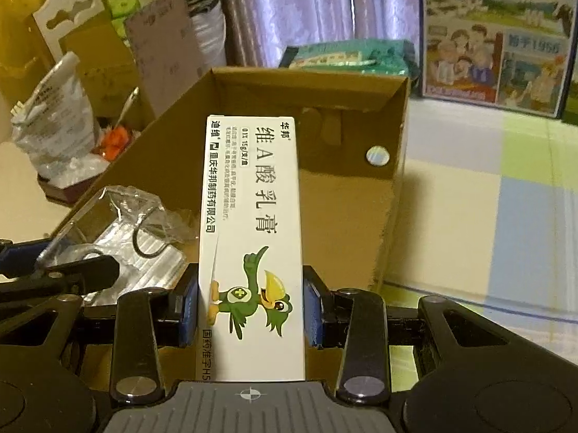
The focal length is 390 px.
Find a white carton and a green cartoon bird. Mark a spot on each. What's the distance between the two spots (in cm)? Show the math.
White carton: at (249, 247), depth ≈ 13.1 cm
Green cartoon bird: at (240, 301), depth ≈ 12.1 cm
Gap across the image ≈ 1.6 cm
Depth gap = 13.1 − 12.1 = 1.0 cm
Straight-line distance = √(gap across the image² + depth gap²) = √(1.6² + 1.0²) = 1.9 cm
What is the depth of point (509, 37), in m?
0.400
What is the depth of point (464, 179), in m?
0.394
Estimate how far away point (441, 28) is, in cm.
44.4
